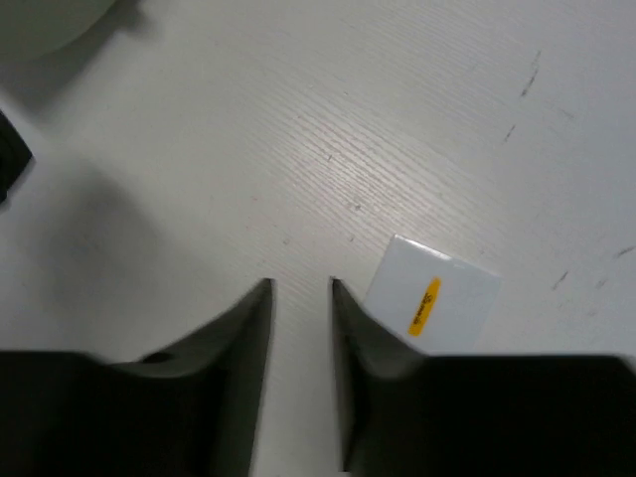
Distance of point (x=297, y=102) from the lens, in mm? Format: JSON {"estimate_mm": 284}
Point (x=199, y=319) is how far from the camera, in mm? Format: JSON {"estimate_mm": 288}
distance from point (x=297, y=102) to point (x=534, y=144), in mm? Format: JSON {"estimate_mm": 167}
How far is point (x=467, y=341) located from point (x=318, y=71), in mm? Format: JSON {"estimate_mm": 217}
From where this photo was taken, how far away is point (x=318, y=71), in mm? Format: JSON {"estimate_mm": 283}
